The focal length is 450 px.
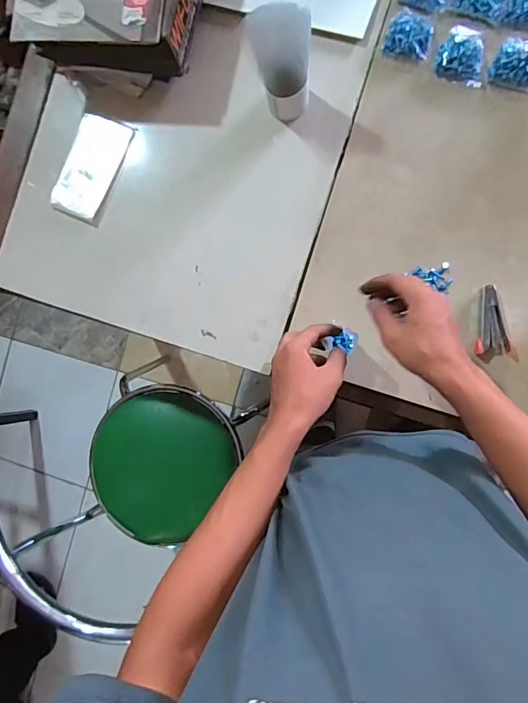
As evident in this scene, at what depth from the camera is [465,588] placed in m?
0.257

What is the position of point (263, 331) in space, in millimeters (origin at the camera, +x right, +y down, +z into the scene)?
(-1, -29, 657)

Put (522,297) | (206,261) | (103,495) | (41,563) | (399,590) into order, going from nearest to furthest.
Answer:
(399,590) < (522,297) < (206,261) < (103,495) < (41,563)

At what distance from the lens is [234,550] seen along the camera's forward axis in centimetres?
39.1

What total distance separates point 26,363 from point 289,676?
5.066 feet

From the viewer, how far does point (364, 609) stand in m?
0.249

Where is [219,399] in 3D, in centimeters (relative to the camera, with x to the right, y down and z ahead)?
(-14.3, 15.5, 144.1)

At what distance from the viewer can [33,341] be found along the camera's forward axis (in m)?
1.558

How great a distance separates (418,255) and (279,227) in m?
0.200

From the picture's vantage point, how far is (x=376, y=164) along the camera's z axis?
2.121 feet

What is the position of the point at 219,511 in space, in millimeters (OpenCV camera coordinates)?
(-41, 148, 417)

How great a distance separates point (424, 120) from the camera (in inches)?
24.97

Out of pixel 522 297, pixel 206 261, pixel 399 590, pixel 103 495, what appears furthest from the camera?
pixel 103 495

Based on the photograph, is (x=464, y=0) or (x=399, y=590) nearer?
(x=399, y=590)

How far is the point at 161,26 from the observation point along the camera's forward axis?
1.939 ft

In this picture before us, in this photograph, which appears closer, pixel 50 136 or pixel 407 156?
pixel 407 156

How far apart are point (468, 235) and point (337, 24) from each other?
358 millimetres

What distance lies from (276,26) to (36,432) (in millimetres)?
1428

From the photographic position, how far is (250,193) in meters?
0.677

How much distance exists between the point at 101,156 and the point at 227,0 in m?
0.296

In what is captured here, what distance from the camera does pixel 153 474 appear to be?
1007 millimetres

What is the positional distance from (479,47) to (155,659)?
31.09 inches

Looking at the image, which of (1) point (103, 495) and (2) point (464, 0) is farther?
(1) point (103, 495)
